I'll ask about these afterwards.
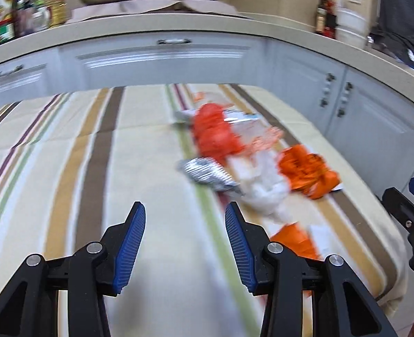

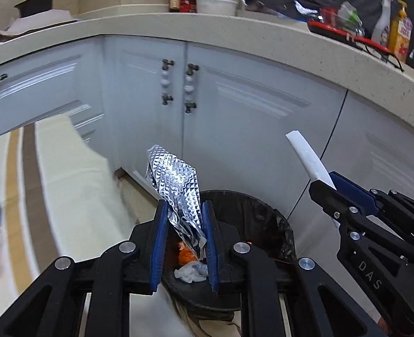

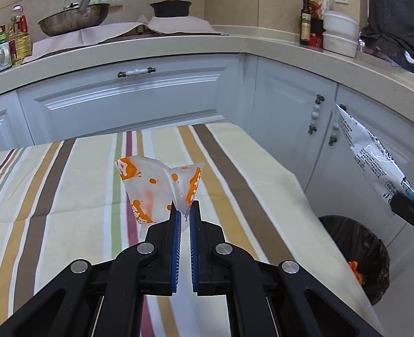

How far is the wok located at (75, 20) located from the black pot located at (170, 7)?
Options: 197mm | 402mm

402mm

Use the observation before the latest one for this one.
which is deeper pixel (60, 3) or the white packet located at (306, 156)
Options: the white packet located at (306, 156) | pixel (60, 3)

pixel (60, 3)

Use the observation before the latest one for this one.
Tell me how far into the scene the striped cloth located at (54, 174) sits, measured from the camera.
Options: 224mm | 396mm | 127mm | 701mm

224mm

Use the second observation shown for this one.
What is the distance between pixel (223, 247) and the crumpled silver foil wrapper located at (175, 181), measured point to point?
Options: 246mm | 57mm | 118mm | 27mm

57mm

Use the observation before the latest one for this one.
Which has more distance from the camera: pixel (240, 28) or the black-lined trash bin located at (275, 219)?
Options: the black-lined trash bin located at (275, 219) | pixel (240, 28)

the black-lined trash bin located at (275, 219)

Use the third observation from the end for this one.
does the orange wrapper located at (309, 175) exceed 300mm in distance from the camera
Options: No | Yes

No

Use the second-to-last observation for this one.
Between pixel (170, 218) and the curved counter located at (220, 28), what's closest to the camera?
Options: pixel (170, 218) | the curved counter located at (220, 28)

pixel (170, 218)

